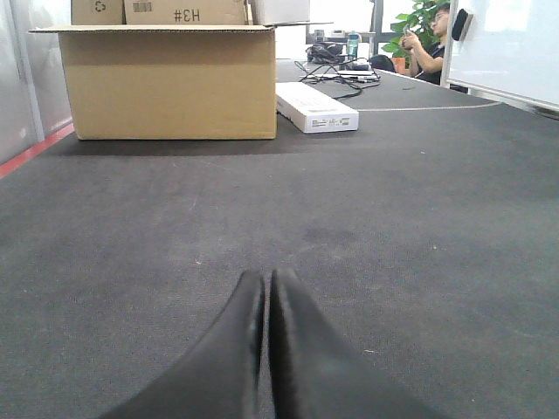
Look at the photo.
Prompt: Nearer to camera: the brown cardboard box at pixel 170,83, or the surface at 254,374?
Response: surface at 254,374

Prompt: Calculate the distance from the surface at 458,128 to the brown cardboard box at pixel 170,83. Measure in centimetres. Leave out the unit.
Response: 69.4

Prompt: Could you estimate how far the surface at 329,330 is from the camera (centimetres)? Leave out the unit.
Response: 8.4

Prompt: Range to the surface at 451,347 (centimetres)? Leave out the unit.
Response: 35.5

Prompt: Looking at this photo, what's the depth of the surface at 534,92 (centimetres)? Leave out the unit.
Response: 127.9

